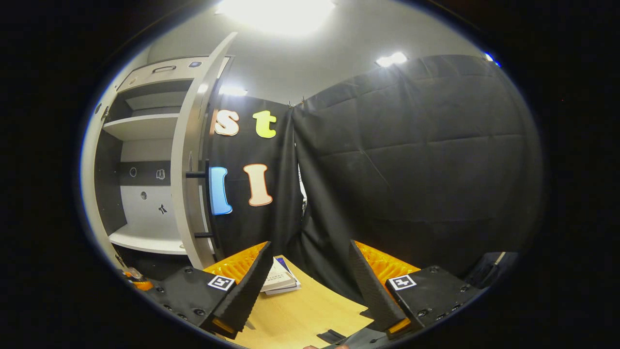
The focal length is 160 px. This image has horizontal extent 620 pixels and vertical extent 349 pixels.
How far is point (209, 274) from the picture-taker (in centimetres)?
6.4

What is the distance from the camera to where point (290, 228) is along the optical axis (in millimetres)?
1084

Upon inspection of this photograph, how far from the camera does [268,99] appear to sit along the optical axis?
4.157ft

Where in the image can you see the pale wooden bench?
(300, 315)

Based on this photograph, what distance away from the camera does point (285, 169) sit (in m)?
1.141

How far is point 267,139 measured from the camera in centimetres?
110.0

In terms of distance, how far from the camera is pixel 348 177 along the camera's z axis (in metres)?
0.810

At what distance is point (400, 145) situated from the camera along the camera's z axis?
58.8 cm

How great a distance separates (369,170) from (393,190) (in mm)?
166

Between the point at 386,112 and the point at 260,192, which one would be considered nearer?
the point at 386,112

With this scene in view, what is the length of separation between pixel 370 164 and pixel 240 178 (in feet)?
2.547

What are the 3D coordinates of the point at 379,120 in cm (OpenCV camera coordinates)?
(33.7, -32.4, 65.8)

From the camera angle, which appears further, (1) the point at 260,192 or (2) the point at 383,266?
(1) the point at 260,192

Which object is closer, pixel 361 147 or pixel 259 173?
pixel 361 147

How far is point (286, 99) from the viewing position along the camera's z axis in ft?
4.509

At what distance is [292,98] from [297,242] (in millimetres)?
1523

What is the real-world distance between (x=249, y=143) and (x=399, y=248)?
116.3 cm

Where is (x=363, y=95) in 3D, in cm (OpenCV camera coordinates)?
(29.4, -53.0, 71.4)
